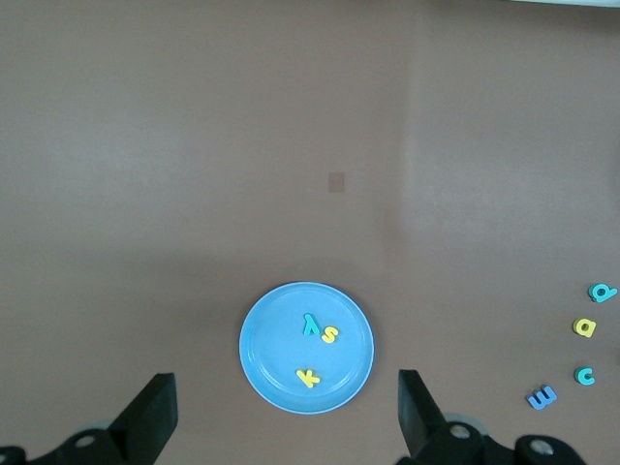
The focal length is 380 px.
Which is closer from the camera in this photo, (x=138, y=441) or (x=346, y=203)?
(x=138, y=441)

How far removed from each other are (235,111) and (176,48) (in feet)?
0.427

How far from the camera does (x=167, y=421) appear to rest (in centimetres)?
14.1

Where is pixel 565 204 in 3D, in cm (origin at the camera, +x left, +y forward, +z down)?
(-36.4, 53.7, -4.6)

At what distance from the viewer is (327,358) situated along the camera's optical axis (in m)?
0.564

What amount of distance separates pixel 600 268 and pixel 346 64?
18.62 inches

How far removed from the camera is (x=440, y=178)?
54.6 centimetres

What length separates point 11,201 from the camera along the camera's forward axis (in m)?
0.587

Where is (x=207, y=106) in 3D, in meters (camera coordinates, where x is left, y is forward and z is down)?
(0.157, 0.559, -0.195)

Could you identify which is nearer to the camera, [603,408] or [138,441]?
[138,441]

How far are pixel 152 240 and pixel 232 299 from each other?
0.154 metres

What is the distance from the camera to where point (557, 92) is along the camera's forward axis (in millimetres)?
529

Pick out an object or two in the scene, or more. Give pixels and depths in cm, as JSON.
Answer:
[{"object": "blue plate", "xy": [273, 339], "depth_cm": 56.8}]

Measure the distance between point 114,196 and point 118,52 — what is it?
0.216m

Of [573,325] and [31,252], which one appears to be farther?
[31,252]

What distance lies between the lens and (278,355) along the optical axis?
1.865ft

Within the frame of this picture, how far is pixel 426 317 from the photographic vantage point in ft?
1.834

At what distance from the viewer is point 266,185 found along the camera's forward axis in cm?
56.1
